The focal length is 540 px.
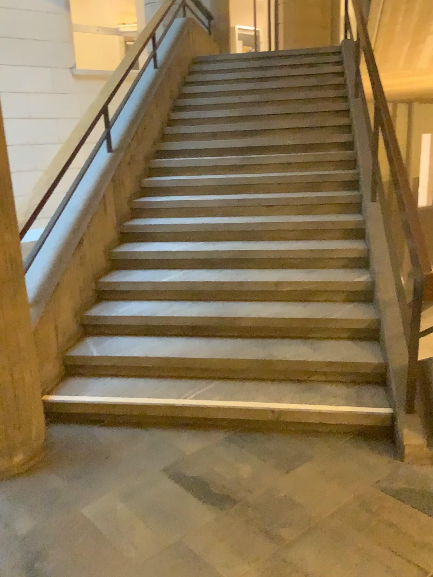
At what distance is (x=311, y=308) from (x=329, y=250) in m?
0.62

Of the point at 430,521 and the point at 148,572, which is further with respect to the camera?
the point at 430,521

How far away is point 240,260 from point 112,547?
7.61ft

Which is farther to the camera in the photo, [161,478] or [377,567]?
[161,478]

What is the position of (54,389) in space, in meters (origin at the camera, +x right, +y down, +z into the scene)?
(-0.98, 0.61, 3.27)

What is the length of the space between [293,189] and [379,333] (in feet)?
5.48

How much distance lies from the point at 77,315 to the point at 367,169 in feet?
7.81

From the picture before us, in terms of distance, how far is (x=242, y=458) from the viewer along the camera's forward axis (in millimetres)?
2684

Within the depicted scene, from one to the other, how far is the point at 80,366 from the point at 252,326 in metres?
1.12

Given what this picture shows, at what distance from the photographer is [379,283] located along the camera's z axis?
3.63 meters

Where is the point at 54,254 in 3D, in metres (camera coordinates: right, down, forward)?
(-0.96, -0.20, 3.23)

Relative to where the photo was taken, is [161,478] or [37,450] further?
[37,450]

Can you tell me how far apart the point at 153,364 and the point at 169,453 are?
0.67 meters

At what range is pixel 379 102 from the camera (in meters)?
3.98

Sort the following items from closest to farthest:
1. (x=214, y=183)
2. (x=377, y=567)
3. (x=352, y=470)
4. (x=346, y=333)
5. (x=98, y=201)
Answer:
(x=377, y=567), (x=352, y=470), (x=346, y=333), (x=98, y=201), (x=214, y=183)

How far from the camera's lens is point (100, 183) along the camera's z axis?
4.17 meters

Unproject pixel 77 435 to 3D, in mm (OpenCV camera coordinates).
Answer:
(-756, 800, 2941)

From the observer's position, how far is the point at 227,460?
8.75 feet

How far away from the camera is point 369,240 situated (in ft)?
12.6

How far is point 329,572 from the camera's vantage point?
6.39ft

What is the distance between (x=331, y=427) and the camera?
2.87 m

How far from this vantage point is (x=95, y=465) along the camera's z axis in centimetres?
265

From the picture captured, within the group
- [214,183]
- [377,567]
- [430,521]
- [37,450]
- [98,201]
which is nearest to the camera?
[377,567]
